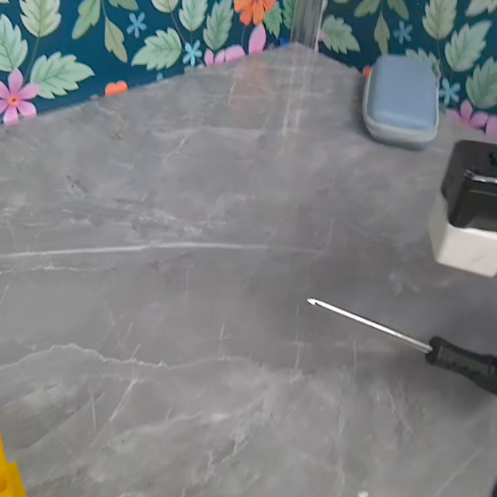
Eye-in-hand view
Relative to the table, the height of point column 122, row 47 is 46 mm.
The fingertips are 195 mm off the table.
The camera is 291 mm above the table.
